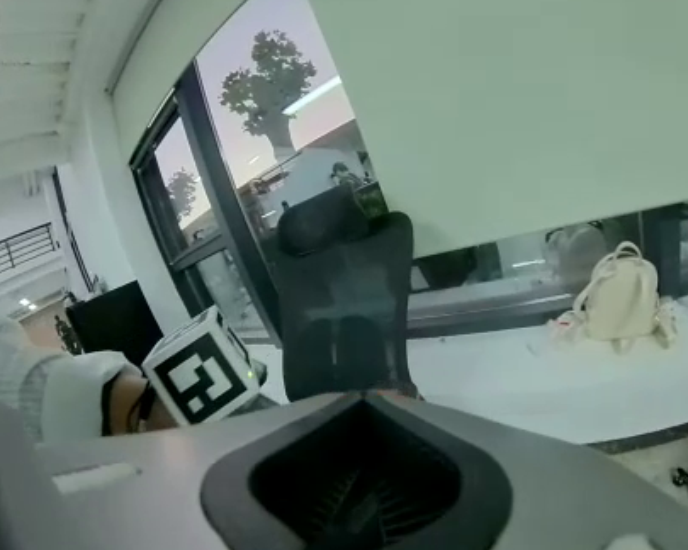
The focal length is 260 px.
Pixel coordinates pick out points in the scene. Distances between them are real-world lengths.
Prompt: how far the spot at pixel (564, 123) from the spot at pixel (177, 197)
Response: ~197.0 centimeters

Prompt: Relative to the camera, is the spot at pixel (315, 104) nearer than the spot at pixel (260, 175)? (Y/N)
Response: Y

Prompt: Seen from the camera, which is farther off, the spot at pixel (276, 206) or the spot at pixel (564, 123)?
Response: The spot at pixel (276, 206)

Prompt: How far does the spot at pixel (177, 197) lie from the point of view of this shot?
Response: ~152.8 centimeters

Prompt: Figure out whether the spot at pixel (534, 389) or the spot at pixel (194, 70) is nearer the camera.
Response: The spot at pixel (534, 389)

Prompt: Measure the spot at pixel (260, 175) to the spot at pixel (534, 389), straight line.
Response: ~130.6 centimeters

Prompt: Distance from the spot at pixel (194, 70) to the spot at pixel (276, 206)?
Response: ~95.3 centimeters

